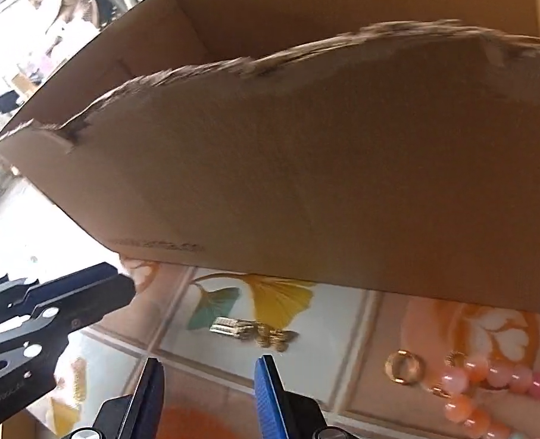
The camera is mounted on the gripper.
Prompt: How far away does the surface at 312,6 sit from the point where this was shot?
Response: Its depth is about 0.259 m.

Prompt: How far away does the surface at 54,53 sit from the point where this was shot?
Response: Its depth is about 1.470 m.

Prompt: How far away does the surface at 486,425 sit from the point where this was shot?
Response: Its depth is about 0.090 m.

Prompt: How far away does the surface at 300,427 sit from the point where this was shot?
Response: Its depth is about 0.078 m.

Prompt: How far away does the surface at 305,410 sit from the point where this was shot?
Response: Its depth is about 0.084 m.

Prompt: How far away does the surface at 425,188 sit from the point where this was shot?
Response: Its depth is about 0.088 m.

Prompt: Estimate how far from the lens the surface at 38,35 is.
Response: About 1.543 m.

